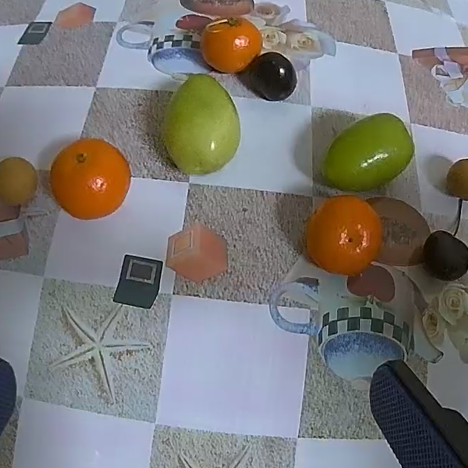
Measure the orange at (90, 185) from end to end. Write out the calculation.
Real span ≈ 3.9 cm
Edge pixels: (90, 138), (90, 219)
Span in pixels = 219 − 138 = 81 px
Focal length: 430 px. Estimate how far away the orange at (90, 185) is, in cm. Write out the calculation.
Distance from the camera = focal length × real span ÷ span in pixels = 430 × 3.9 ÷ 81 = 20.7 cm
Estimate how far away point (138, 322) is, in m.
0.200
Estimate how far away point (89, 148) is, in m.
0.199
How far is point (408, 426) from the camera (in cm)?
8.5
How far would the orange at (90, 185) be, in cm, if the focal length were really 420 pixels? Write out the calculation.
Distance from the camera = focal length × real span ÷ span in pixels = 420 × 3.9 ÷ 81 = 20.2 cm
